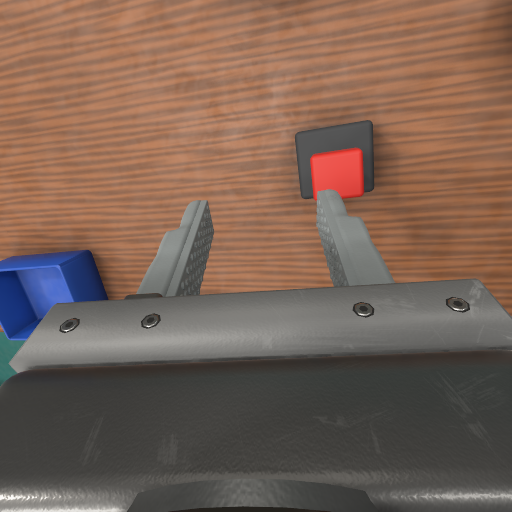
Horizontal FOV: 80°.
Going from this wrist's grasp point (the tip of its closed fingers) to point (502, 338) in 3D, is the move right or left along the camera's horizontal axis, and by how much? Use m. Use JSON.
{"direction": "right", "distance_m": 0.045}

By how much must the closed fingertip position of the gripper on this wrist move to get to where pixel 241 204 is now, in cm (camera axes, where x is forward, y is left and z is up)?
(46.9, 3.4, 8.3)

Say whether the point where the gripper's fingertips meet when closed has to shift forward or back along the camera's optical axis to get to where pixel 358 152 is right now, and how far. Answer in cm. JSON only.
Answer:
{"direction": "forward", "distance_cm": 16.4}

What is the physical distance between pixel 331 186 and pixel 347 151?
4.0 centimetres

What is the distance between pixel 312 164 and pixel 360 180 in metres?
0.055

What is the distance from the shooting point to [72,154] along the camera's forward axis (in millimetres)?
672

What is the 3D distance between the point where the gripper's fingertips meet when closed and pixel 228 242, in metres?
0.511

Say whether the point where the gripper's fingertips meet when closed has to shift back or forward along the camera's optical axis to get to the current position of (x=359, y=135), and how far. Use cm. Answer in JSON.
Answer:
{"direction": "forward", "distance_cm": 30.9}

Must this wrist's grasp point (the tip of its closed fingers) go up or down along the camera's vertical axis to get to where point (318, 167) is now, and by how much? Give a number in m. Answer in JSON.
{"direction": "up", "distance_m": 0.075}

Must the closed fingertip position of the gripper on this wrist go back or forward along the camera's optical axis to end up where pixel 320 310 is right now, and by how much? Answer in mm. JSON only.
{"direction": "back", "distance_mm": 91}

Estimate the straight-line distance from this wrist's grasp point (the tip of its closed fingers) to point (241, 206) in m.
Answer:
0.478

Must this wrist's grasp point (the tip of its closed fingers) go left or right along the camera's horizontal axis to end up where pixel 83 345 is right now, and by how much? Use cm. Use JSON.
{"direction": "left", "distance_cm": 4.3}

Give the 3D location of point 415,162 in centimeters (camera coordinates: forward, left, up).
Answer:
(53.4, -27.8, 16.3)

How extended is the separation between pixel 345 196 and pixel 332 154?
48mm

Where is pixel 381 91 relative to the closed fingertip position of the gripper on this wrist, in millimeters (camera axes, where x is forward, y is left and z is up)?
(345, -204, 249)

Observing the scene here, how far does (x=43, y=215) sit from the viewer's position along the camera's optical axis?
75.1 cm

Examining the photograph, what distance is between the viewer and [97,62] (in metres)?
0.588

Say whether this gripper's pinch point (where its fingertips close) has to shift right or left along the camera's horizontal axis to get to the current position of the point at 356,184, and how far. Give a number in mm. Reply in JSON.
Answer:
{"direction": "right", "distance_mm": 107}

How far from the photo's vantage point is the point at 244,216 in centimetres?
63.9

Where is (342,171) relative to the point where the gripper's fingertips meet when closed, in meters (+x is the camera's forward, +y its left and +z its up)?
(0.174, -0.091, 0.069)
